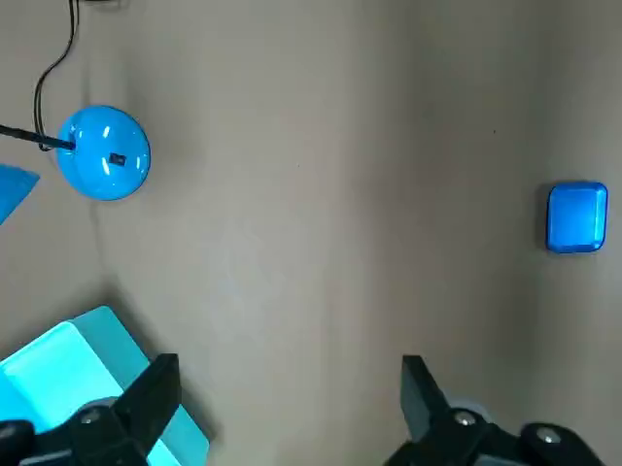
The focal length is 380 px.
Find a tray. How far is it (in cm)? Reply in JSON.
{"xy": [577, 218], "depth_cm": 55.9}
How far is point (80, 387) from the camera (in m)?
0.640
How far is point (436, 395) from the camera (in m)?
0.110
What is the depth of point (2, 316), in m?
0.622
